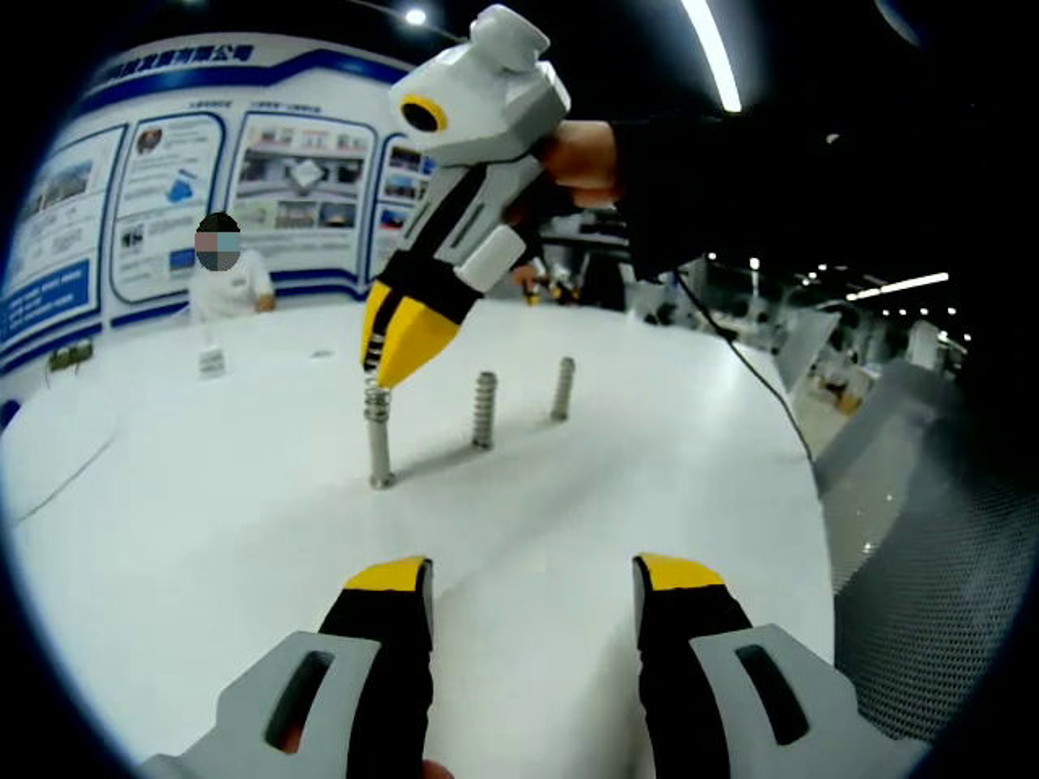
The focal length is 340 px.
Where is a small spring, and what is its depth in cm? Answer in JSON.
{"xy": [374, 390], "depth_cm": 17.2}
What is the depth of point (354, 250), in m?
1.875
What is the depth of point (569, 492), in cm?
21.6
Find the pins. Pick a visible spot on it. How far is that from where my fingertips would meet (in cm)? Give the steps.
Where the fingertips would meet: pixel (536, 559), depth ≈ 11.6 cm
Pins: pixel (482, 411), depth ≈ 24.4 cm
Ahead = object depth − fingertip depth = 24.4 − 11.6 = 12.8 cm
Right of the fingertips ≈ -3.5 cm
Down from the fingertips ≈ -4.9 cm
Total distance = √(ahead² + right² + down²) = √(12.8² + (-3.5)² + (-4.9)²) = 14.1 cm
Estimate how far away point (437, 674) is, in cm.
9.2
